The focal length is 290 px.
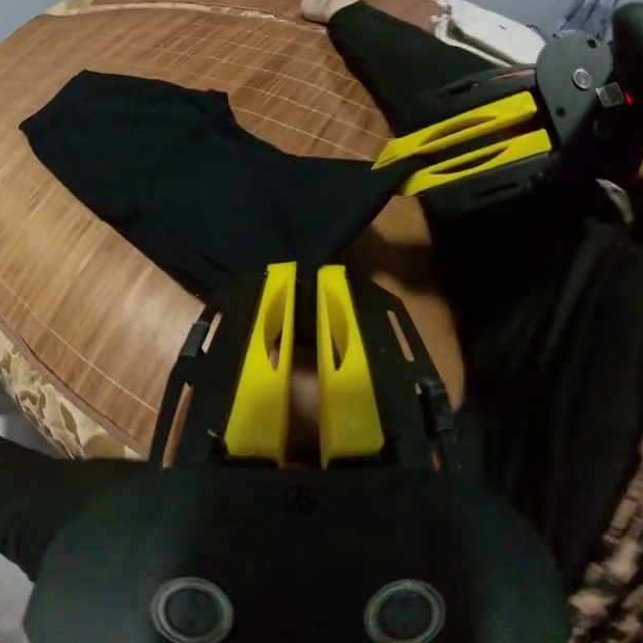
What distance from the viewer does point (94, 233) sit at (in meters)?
0.293

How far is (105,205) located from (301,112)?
0.330 meters

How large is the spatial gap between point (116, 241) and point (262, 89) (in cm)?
34.9

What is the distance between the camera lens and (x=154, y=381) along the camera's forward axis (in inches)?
10.77

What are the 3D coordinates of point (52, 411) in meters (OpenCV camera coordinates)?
(-0.304, 0.120, 0.244)

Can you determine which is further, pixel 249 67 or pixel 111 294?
pixel 249 67

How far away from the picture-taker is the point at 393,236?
0.364 m

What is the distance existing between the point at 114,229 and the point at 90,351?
0.156m

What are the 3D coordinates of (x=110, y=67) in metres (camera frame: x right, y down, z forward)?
(-0.448, -0.522, 0.357)

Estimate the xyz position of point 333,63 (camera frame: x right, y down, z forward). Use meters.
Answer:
(0.035, -0.502, 0.434)

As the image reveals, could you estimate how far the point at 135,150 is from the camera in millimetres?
315

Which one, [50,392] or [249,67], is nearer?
[50,392]

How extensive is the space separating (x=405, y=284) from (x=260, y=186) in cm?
21.9

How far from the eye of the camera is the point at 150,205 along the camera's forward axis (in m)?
0.302

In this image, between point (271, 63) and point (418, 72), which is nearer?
point (418, 72)

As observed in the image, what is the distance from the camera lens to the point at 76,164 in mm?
295

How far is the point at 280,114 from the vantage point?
382mm

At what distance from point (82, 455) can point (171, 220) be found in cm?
29.8

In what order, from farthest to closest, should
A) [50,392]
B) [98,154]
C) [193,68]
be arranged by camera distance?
[193,68]
[98,154]
[50,392]

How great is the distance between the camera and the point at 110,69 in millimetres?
356

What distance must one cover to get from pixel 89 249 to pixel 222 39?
533 millimetres

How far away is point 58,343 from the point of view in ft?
0.838

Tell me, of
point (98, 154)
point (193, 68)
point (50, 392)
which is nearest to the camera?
point (50, 392)
